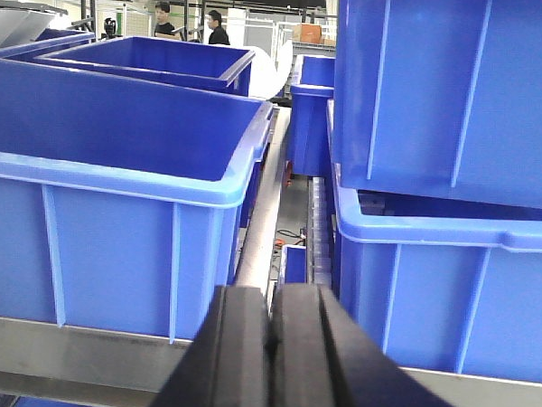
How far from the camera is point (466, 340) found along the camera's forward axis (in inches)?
15.29

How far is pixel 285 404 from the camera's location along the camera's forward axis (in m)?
0.076

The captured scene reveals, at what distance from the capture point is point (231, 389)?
7.7 centimetres

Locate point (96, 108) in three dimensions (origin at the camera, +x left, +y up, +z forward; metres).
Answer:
(0.252, 0.136, 0.639)

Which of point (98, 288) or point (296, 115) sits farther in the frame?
point (296, 115)

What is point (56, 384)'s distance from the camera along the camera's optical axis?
42.6 centimetres

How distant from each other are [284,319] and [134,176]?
0.258 meters

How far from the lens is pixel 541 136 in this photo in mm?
333

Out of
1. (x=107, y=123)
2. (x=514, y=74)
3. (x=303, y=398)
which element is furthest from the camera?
(x=107, y=123)

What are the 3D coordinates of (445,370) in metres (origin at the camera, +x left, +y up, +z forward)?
(-0.155, -0.148, 0.405)

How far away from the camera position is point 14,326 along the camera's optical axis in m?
0.398

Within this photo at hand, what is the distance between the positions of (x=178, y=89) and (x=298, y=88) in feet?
0.857

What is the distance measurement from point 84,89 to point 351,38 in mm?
424

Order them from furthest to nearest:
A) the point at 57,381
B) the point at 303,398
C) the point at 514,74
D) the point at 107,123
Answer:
the point at 107,123, the point at 57,381, the point at 514,74, the point at 303,398

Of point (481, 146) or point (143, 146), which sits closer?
point (481, 146)

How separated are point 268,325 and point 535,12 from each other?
30.6cm

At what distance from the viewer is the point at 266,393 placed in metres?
0.079

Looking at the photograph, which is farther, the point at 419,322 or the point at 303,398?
the point at 419,322

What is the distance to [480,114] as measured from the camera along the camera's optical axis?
0.331m

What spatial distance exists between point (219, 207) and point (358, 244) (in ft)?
0.388

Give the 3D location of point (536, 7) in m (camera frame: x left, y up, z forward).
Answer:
(-0.174, 0.129, 0.294)

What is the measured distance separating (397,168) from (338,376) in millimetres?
322

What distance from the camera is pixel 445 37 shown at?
325mm
